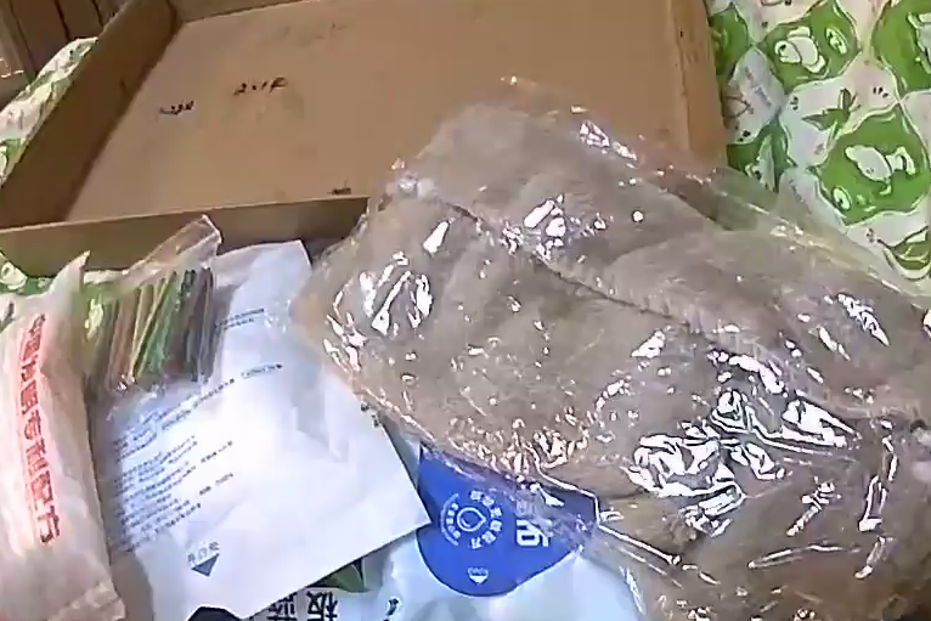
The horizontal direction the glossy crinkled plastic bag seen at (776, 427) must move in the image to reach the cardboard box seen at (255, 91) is left.
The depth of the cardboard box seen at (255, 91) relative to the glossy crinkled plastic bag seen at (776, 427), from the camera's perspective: farther.
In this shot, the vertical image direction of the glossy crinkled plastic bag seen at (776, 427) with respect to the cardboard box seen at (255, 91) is down.
